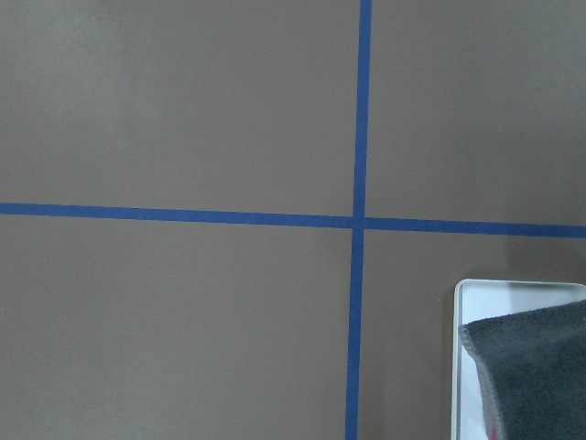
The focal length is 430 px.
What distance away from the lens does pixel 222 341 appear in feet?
1.170

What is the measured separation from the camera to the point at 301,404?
35.0 cm

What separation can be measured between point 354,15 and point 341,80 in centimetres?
5.9

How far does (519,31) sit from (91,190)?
391 millimetres

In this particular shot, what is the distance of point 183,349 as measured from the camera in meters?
0.358

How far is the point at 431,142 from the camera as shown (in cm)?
35.8

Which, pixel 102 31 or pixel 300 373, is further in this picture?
pixel 102 31

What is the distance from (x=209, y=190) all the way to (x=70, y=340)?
6.86 inches

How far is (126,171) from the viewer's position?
14.56 inches

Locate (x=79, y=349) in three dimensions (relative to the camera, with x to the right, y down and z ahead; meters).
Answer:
(-0.183, 0.108, 0.362)

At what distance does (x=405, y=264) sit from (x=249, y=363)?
15.3cm

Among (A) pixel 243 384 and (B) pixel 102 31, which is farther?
(B) pixel 102 31

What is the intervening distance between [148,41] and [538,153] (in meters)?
0.348

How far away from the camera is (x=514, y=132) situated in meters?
0.355

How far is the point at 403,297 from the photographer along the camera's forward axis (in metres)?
0.351

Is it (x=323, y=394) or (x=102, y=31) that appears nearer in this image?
(x=323, y=394)

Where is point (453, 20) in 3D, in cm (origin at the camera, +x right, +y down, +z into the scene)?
(13.7, -17.2, 36.3)

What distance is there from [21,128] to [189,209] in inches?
6.65

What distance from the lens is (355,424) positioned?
347 millimetres

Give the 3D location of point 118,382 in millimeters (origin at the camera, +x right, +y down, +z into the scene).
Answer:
(-148, 135, 359)

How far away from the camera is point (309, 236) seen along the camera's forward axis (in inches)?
14.11
